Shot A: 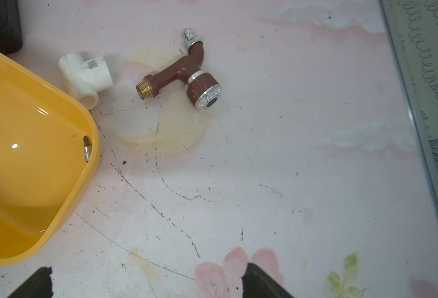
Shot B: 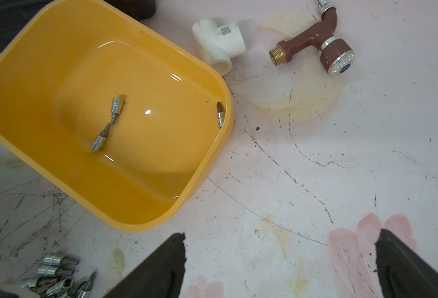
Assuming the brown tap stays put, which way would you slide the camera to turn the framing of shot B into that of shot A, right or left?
right
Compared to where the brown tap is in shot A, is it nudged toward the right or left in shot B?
right
